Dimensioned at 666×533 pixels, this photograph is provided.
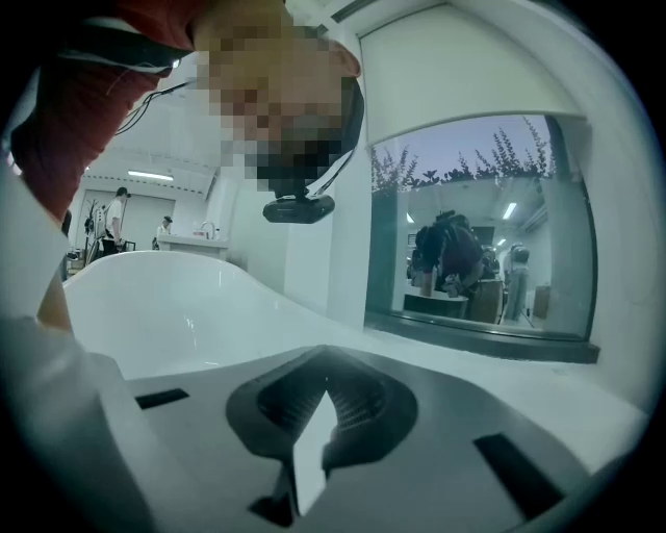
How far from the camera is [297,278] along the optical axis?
0.460 metres

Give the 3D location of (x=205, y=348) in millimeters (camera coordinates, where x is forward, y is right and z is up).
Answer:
(567, -586, -382)

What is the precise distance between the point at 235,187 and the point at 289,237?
1.726 meters

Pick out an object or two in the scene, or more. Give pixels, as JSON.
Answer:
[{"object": "window", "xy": [479, 230]}]

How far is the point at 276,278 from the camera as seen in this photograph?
32.87 inches

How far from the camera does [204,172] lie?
2605 mm

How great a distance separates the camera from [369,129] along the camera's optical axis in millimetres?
479

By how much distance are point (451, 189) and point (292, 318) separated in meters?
0.710

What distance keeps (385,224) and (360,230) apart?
0.274 m

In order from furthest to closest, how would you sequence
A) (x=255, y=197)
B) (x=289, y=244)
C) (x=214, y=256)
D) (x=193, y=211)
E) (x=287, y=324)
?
(x=193, y=211) → (x=255, y=197) → (x=214, y=256) → (x=289, y=244) → (x=287, y=324)

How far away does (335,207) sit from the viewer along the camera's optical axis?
0.388 meters

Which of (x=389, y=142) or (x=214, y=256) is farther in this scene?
(x=214, y=256)

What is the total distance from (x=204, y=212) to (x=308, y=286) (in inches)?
204.32

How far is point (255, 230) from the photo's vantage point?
1086 mm

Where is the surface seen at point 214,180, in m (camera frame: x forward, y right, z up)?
(2.933, -2.739, 2.014)

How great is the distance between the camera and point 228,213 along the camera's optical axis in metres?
1.582

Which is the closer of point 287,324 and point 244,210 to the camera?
point 287,324

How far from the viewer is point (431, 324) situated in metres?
0.476
